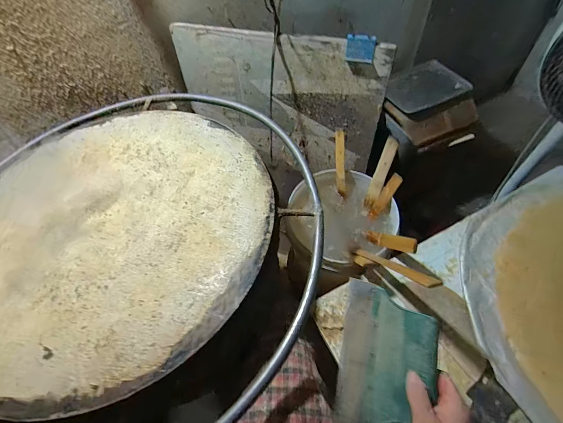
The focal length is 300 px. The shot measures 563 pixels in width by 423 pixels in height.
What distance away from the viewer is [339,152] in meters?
0.819

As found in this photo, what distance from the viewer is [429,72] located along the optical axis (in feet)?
4.264

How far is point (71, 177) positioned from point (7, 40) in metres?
0.393

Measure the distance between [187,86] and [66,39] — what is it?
12.30 inches

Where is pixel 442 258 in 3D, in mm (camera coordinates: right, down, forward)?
(372, 109, 693)

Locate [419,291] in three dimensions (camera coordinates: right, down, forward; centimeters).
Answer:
(29.7, 17.2, 64.7)

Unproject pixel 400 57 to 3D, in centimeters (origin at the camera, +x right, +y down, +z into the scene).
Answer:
(52.4, -67.4, 132.1)

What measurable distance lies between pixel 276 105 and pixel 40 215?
643 mm

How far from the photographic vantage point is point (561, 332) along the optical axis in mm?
565

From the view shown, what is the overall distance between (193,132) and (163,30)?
375 mm

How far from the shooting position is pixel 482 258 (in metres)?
0.650

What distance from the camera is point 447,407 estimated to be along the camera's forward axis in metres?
0.333

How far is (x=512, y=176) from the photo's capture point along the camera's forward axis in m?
0.984

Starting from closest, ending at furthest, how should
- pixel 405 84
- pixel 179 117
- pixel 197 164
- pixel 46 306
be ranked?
pixel 46 306 → pixel 197 164 → pixel 179 117 → pixel 405 84

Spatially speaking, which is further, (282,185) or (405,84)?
(405,84)

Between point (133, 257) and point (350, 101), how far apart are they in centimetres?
66.1

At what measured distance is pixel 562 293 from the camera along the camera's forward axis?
58.9cm

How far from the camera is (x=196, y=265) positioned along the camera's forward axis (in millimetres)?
510

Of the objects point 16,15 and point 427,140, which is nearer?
point 16,15

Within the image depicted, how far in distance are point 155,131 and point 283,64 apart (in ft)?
1.241

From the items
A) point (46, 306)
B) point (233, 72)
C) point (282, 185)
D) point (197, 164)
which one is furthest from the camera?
point (282, 185)

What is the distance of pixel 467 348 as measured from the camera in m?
0.579

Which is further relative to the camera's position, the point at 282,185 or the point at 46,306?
the point at 282,185
